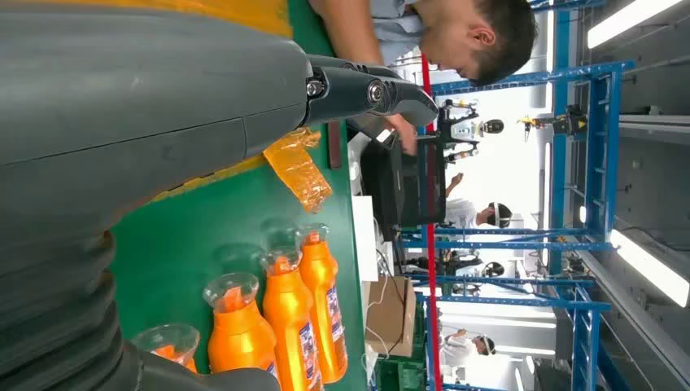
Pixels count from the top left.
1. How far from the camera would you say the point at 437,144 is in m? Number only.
1.84
